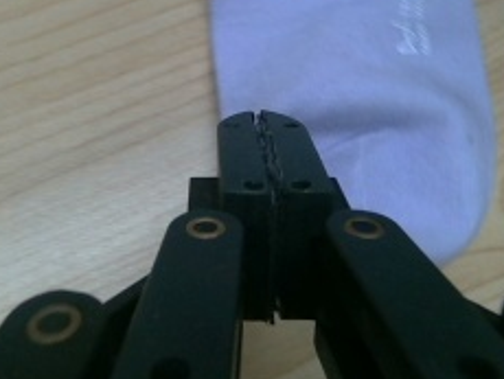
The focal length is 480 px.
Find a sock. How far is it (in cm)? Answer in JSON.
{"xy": [349, 47], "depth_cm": 12.6}
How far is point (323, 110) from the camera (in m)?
0.112
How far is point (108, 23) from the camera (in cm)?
14.4
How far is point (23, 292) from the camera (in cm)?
11.5
